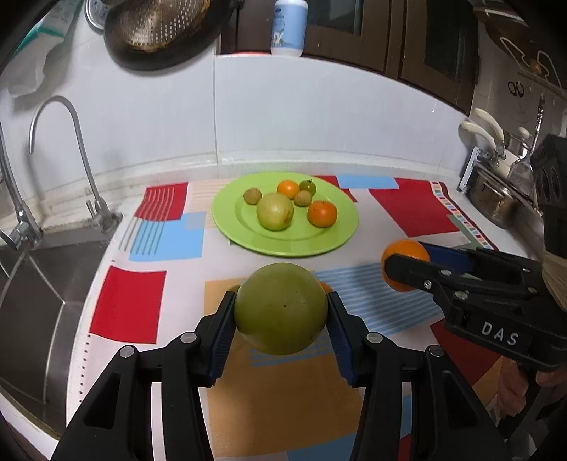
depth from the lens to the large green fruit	0.089m
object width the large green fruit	0.044m
